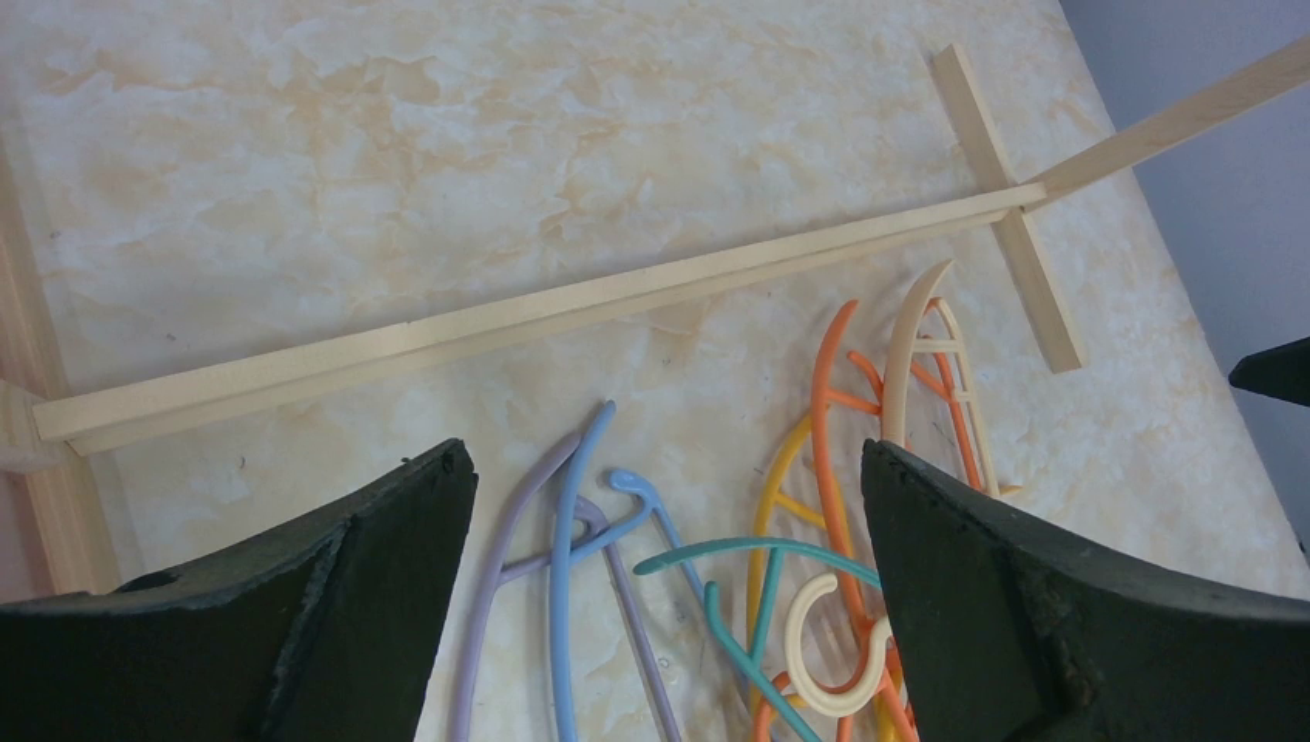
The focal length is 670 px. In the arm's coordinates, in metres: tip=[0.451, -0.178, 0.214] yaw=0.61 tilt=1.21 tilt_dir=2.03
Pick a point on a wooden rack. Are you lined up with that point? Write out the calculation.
Wooden rack: at (61, 428)
Where the gripper would land if lowered straight down: (517, 525)
Error right in the picture ≈ -0.163 m
Error up in the picture ≈ 0.021 m
Picture right, in the arm's axes = (cos(yaw), sin(yaw)) = (cos(0.61), sin(0.61)) = (0.820, 0.573)
Picture up, in the arm's axes = (-sin(yaw), cos(yaw)) = (-0.573, 0.820)
Move = error right × picture right + error up × picture up = -0.163 × (0.820, 0.573) + 0.021 × (-0.573, 0.820) = (-0.146, -0.076) m
New position = tip + move = (0.451, -0.178) + (-0.146, -0.076) = (0.305, -0.254) m
Distance to move = √((-0.146)² + (-0.076)²) = 0.165 m
Lined up (within 0.02 m)? 0.165 ≥ 0.02, so no
